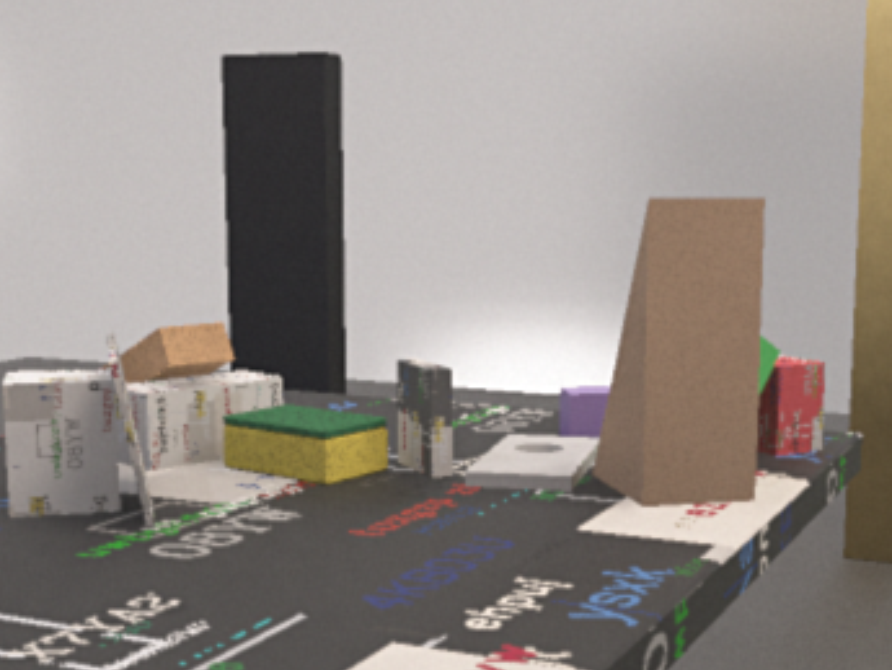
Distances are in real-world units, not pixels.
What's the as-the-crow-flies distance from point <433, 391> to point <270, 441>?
10 cm

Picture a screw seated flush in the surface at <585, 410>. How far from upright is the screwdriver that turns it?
90 degrees

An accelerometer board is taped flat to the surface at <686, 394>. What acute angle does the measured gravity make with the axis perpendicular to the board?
90 degrees

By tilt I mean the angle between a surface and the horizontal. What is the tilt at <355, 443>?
89 degrees

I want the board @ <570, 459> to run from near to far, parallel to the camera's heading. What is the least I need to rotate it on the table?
15 degrees

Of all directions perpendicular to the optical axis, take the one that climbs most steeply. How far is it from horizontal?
84 degrees

